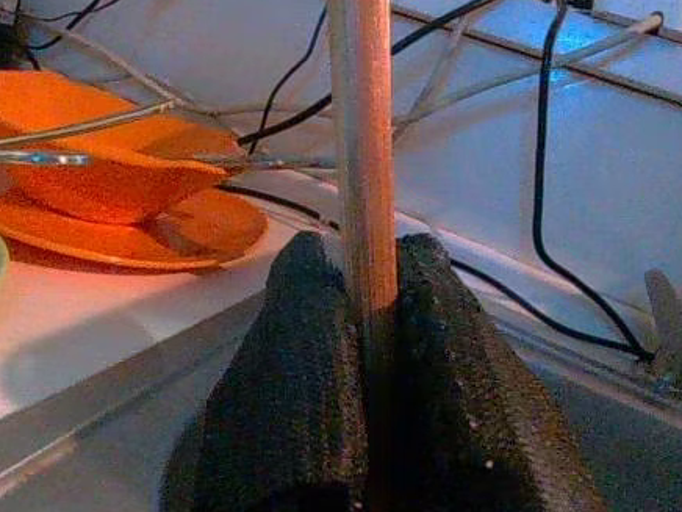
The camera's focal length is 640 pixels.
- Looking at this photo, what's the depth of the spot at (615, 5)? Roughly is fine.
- 432 millimeters
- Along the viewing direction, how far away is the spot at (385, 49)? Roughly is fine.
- 75 millimeters
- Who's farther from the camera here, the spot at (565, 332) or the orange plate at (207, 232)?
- the spot at (565, 332)
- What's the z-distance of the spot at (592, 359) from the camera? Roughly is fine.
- 455 millimeters
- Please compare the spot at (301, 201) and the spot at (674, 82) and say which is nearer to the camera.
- the spot at (674, 82)
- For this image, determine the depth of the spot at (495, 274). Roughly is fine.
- 512 millimeters
